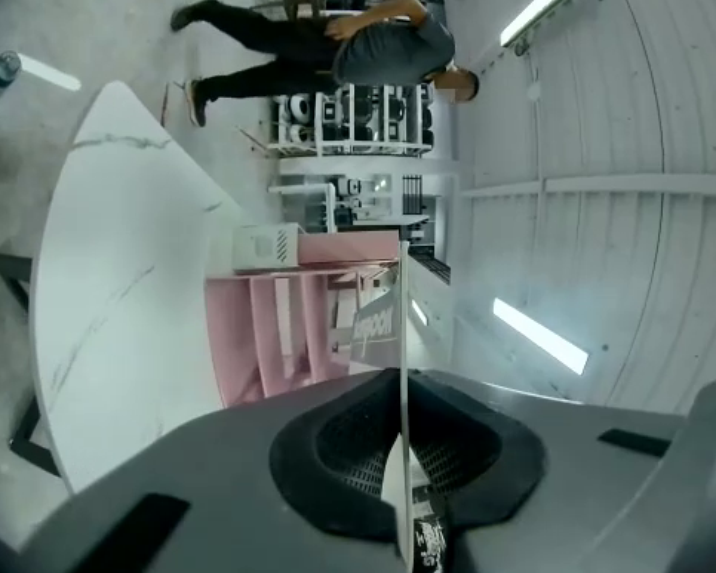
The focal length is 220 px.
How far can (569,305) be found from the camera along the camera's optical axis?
1.527m

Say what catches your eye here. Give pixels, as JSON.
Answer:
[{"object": "pink desk organizer", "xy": [301, 333]}, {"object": "notebook", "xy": [400, 327]}]

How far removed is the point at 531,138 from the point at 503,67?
1.217 metres

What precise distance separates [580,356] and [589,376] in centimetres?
59.3

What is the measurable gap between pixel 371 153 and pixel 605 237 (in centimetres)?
291.6

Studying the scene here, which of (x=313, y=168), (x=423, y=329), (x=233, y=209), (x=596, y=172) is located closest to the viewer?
(x=233, y=209)

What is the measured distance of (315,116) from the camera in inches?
95.58

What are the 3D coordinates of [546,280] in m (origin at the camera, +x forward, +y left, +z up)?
(1.811, -1.912, 0.015)

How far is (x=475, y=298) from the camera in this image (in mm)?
3317

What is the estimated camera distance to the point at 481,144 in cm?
255.0

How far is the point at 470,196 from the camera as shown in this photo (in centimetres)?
280.5

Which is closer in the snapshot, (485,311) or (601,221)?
(601,221)

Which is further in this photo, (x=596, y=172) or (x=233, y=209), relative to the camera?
(x=596, y=172)

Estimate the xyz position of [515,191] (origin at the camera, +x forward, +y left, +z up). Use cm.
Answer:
(189.0, -166.3, 100.4)

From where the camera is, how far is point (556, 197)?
1516mm

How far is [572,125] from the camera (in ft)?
3.600

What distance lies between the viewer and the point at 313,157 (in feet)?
9.035

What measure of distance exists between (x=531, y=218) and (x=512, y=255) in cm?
54.8
